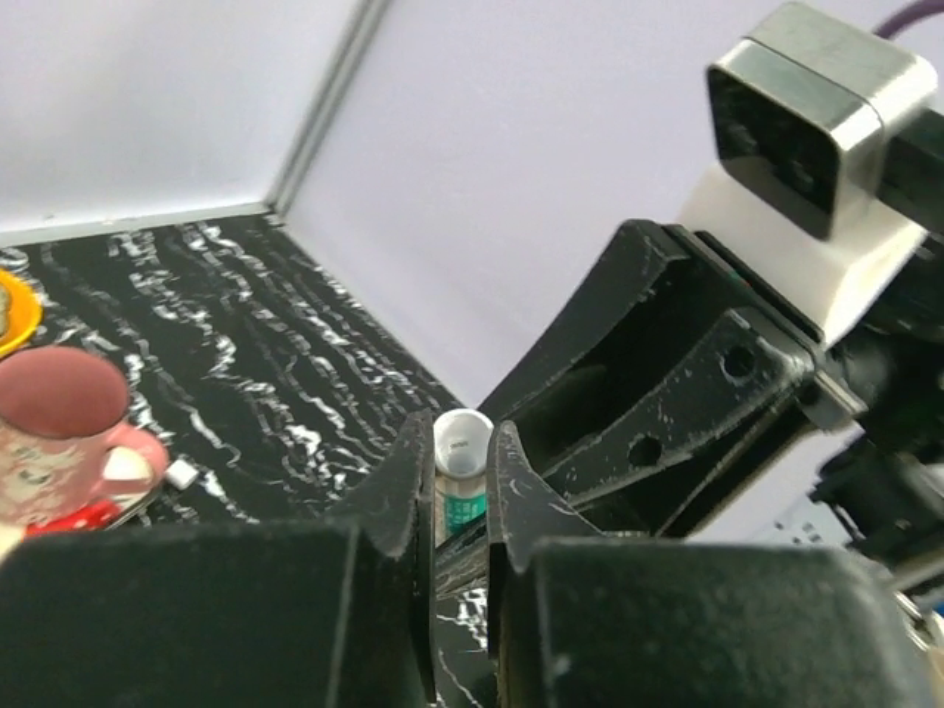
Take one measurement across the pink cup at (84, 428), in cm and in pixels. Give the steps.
True size ~ 12.6 cm
Opposite edges: (84, 350), (84, 506)
Apparent size = 506 - 350 = 156 px
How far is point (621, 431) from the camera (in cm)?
15.5
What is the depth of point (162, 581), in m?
0.032
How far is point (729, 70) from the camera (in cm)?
13.1
